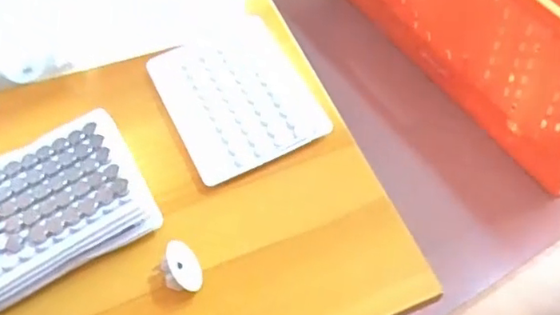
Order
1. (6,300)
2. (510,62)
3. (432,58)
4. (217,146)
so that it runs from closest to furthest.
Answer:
1. (6,300)
2. (217,146)
3. (510,62)
4. (432,58)

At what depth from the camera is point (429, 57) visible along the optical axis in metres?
1.023

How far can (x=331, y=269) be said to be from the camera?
39.4cm

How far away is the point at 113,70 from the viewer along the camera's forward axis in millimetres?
486

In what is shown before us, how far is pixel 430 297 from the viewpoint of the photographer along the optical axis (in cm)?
37.6

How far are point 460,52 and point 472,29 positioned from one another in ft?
0.181

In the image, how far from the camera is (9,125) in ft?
1.550

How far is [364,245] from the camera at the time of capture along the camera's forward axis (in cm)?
39.5

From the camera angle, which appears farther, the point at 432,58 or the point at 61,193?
the point at 432,58

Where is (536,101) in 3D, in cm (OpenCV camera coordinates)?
(35.2, -7.7, 85.7)

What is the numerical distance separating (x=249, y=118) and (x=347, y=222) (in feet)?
0.352

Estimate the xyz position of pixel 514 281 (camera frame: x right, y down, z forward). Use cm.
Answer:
(21.2, 11.2, 56.0)

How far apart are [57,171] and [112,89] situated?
95 millimetres

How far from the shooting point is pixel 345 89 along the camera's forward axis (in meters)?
1.149

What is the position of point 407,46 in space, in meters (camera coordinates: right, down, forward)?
(0.218, -0.188, 1.061)

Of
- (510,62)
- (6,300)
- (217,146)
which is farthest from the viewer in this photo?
(510,62)

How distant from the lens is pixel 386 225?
15.52 inches

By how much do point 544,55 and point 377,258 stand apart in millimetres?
532

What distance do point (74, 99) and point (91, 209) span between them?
5.03 inches

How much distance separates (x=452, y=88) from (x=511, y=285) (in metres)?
0.498

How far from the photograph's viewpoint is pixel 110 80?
483 millimetres

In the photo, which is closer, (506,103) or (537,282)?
(537,282)

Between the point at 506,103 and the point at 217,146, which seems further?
the point at 506,103
